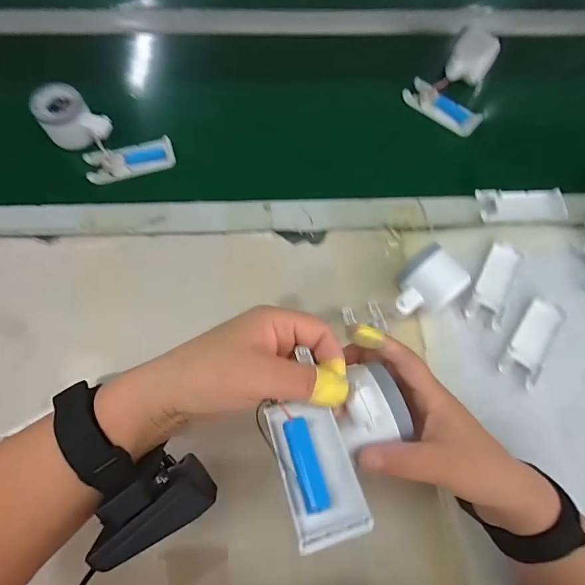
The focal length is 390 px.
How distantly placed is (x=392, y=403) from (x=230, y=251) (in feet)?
0.856

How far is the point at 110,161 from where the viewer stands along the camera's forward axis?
47.4 centimetres

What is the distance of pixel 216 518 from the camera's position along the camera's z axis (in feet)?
1.187

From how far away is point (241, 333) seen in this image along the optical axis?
8.98 inches

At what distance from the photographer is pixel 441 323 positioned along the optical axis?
42.2 centimetres

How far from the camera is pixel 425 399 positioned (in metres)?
0.267

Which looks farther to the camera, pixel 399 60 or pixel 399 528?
pixel 399 60

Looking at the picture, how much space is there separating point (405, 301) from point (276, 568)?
272 millimetres

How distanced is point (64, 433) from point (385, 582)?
0.297m

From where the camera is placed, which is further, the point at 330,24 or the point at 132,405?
the point at 330,24

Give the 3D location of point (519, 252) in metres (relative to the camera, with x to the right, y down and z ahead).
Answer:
(0.255, -0.045, 0.435)

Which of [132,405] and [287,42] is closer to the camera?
[132,405]

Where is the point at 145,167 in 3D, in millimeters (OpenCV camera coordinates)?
(-181, -155, 479)

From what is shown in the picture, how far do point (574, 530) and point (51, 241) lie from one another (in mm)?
543

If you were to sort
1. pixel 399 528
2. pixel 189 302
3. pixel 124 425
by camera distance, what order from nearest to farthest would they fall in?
pixel 124 425 → pixel 399 528 → pixel 189 302

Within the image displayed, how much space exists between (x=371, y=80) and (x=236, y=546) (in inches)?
24.83

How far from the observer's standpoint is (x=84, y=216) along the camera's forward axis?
0.453m

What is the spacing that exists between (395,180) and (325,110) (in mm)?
168

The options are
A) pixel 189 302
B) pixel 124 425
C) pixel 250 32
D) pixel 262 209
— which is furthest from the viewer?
pixel 250 32

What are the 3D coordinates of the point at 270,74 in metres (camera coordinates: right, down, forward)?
(-0.036, -0.362, 0.641)

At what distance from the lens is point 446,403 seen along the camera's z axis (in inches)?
10.50

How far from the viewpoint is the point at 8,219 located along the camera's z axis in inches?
17.19

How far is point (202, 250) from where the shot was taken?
0.440 m
